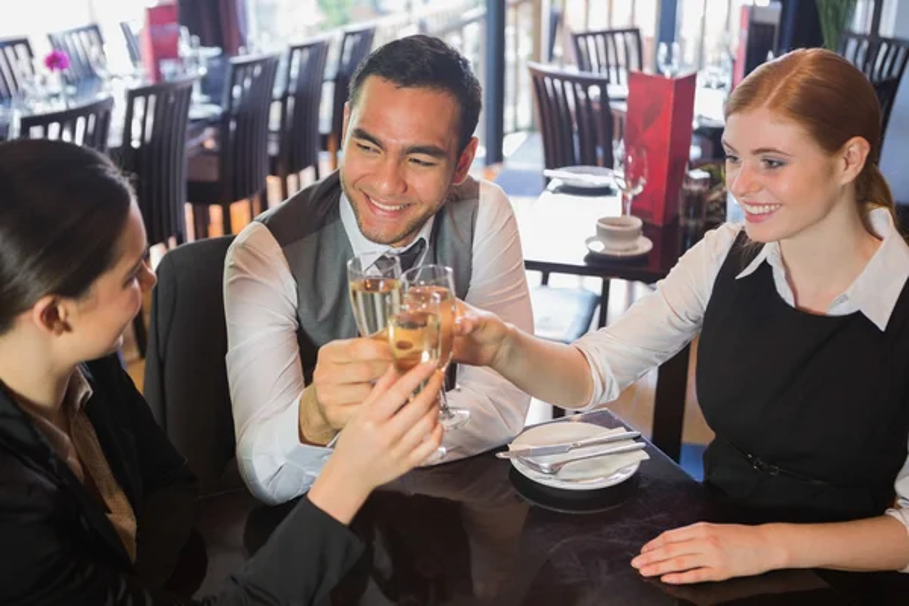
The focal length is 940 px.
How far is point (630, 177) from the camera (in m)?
2.627
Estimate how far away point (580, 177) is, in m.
3.123
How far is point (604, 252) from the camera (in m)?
2.447
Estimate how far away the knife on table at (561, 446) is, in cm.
142.6
